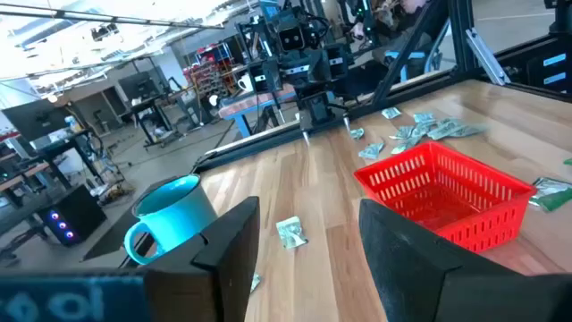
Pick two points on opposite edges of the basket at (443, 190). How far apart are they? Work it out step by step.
True size ~ 15.9 cm
Edges: (378, 161), (520, 226)
Size in pixels = sqrt((520 - 378)**2 + (226 - 161)**2) = 156 px
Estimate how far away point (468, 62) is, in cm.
65.6
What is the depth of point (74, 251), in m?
2.677
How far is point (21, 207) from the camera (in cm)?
283.9
